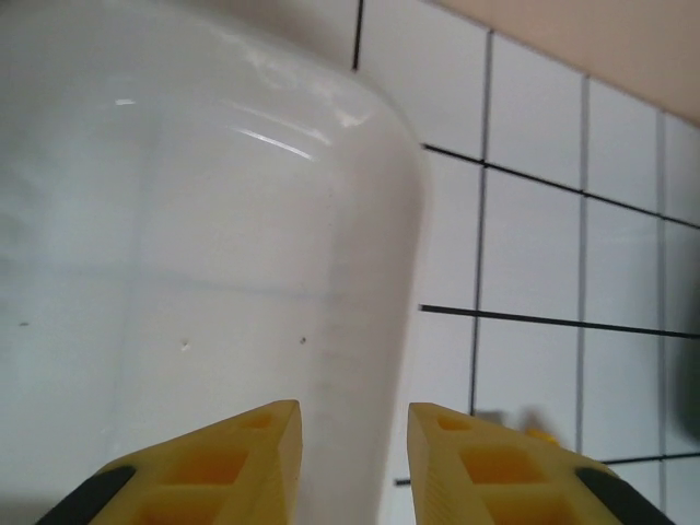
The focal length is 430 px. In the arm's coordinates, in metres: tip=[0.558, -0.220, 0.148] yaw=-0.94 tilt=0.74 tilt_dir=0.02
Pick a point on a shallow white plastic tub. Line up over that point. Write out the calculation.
Shallow white plastic tub: pixel (212, 196)
Going straight down, the gripper lands at: (229, 366)
Offset right in the picture ~ -0.011 m
Offset up in the picture ~ 0.081 m
Picture right, in the arm's axes = (cos(yaw), sin(yaw)) = (cos(-0.94), sin(-0.94)) = (0.590, -0.808)
Picture up, in the arm's axes = (-sin(yaw), cos(yaw)) = (0.808, 0.590)
Move = offset right * picture right + offset up * picture up = -0.011 * (0.590, -0.808) + 0.081 * (0.808, 0.590) = (0.059, 0.057) m
New position = tip + move = (0.558, -0.220) + (0.059, 0.057) = (0.617, -0.163) m
Length of the move = sqrt(0.059**2 + 0.057**2) = 0.082 m
Lined up already (within 0.02 m)? 0.082 >= 0.02, so no
